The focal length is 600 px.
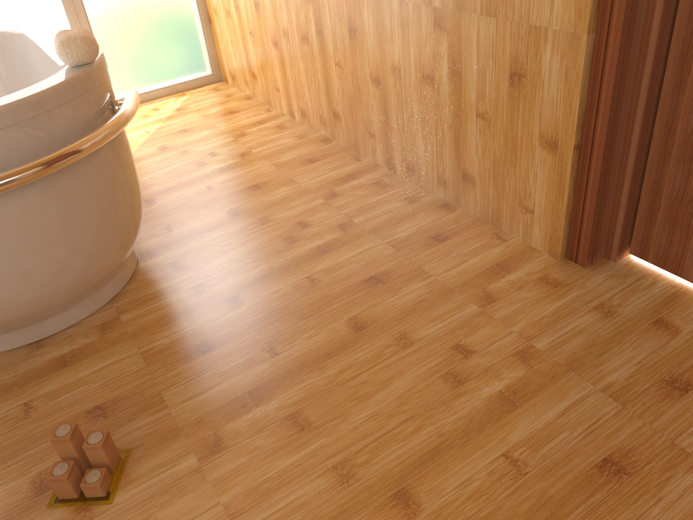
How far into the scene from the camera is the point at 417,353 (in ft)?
5.04

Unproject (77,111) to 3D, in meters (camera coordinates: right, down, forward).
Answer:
(-0.66, -0.36, 1.47)

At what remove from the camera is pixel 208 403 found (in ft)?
4.80

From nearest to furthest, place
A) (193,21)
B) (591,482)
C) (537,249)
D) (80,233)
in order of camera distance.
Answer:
(591,482) → (80,233) → (537,249) → (193,21)

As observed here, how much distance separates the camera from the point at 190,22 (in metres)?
3.47

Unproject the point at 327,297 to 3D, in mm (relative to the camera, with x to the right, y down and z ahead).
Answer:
(-55, 111, 1767)

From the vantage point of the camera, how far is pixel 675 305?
1.59 metres

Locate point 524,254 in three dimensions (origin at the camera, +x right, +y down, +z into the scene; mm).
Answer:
(549, -16, 1847)

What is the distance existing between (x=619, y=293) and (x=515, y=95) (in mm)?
623

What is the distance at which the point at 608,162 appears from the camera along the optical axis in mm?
1585

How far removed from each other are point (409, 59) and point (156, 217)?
1099mm

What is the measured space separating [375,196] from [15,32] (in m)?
1.69

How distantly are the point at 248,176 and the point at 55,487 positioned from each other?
151 centimetres

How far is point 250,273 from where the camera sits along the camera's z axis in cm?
191

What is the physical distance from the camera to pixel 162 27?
11.1 ft

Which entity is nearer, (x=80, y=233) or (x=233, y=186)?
(x=80, y=233)

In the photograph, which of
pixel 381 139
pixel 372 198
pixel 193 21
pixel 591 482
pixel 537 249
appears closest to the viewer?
pixel 591 482

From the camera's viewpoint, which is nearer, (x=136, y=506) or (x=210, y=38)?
(x=136, y=506)

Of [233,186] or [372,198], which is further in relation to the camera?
[233,186]

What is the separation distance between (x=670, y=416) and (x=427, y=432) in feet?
1.72

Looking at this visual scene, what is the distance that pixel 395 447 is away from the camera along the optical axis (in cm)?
130

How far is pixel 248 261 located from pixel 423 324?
0.66 metres

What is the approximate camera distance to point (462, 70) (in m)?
1.85
